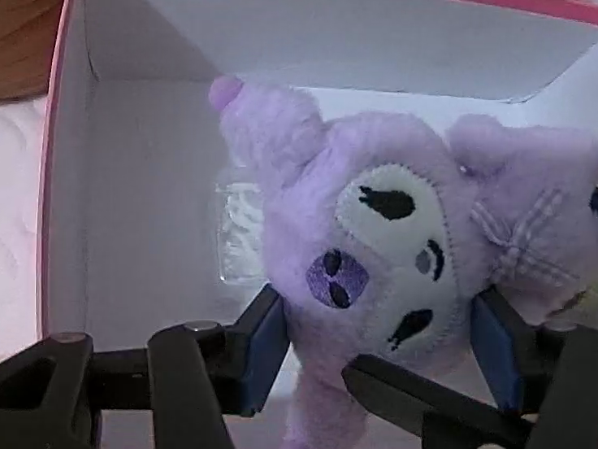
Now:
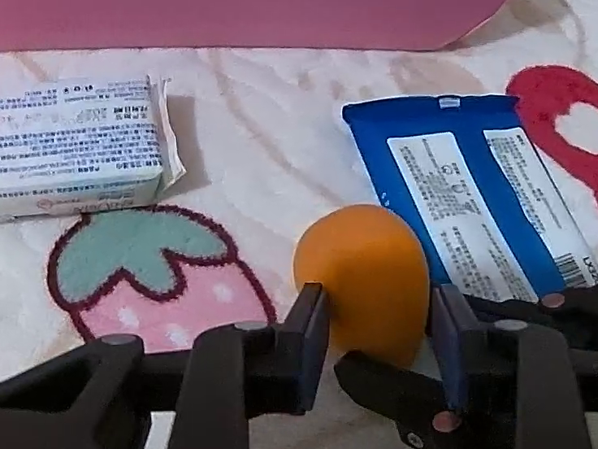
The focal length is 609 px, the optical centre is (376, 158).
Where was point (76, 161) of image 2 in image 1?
out of view
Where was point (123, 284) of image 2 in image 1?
out of view
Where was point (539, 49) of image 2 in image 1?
out of view
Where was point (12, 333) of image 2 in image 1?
out of view
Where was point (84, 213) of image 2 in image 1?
out of view
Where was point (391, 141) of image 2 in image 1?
out of view
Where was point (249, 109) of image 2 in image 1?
out of view
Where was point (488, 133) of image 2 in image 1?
out of view
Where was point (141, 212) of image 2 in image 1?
out of view
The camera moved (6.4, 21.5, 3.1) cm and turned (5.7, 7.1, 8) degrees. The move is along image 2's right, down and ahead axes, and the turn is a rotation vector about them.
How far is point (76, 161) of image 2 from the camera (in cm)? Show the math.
In image 1: out of view, so can't triangulate
Depth by eye ≈ 16.8 cm
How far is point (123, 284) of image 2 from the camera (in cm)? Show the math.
In image 1: out of view, so can't triangulate
Depth by eye ≈ 17.1 cm
